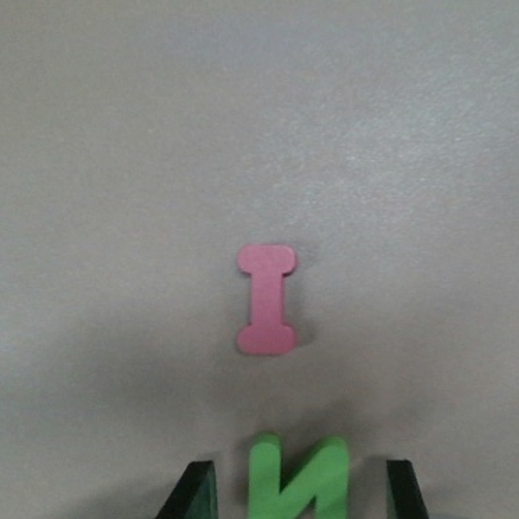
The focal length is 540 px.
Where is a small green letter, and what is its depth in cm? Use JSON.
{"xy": [322, 479], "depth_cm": 16.0}
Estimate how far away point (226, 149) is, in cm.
16.0
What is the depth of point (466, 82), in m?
0.16
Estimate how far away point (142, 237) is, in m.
0.16
